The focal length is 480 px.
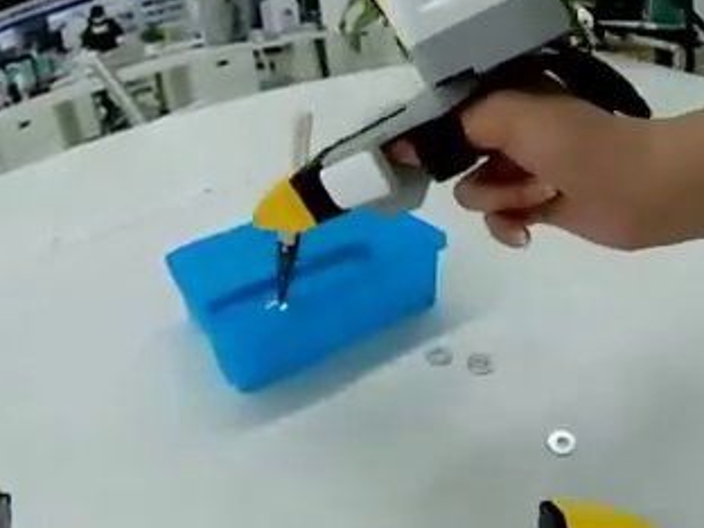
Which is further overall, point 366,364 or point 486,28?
point 366,364

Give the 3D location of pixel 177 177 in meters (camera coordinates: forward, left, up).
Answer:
(0.629, 0.243, 0.123)

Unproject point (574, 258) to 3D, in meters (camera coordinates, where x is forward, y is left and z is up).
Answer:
(0.378, -0.191, 0.005)

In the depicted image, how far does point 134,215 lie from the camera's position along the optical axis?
0.53 m

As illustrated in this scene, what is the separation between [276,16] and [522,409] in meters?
3.52

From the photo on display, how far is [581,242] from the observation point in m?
0.40

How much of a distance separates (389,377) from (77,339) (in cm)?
24.7

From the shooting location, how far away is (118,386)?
28.9cm

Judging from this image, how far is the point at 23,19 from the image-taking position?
12.295 ft

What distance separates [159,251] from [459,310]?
0.973ft

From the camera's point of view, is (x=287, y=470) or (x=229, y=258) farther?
(x=229, y=258)

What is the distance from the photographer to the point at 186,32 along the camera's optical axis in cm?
446.5

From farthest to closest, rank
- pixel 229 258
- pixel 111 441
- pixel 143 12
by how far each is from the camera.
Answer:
pixel 143 12
pixel 229 258
pixel 111 441

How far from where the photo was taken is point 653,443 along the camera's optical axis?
217mm

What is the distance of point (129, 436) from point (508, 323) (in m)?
0.26

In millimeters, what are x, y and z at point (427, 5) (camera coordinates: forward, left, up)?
(153, -30, 93)

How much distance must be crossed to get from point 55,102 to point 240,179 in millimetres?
2271

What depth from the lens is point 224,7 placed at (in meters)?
2.93

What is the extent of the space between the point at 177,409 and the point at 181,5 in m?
5.28

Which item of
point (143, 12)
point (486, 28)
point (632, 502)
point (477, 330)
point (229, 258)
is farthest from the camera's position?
point (143, 12)

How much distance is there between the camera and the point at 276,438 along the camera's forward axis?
25.0 centimetres

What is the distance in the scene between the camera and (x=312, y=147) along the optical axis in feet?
2.20

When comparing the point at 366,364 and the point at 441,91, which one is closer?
the point at 441,91
